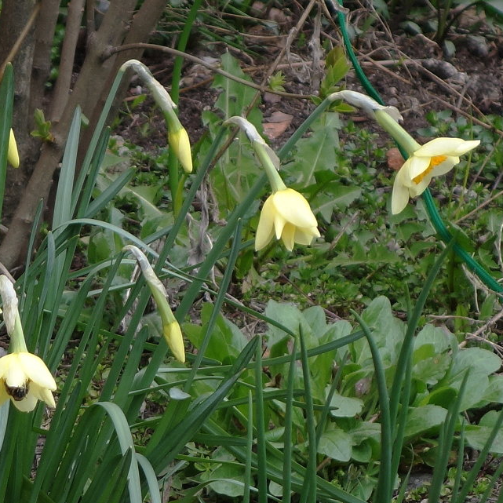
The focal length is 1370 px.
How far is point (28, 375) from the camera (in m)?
0.793
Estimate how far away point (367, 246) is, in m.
1.721
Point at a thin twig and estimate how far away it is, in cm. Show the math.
Location: (205, 65)
Endpoints: (109, 48), (311, 99)
Size in the image = sqrt((311 - 109)^2 + (99 - 48)^2) = 208 px
True size: about 23.2 cm
Depth = focal length * true size / size in the image = 1370 * 23.2 / 208 = 152.8 cm
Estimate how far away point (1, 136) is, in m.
0.937
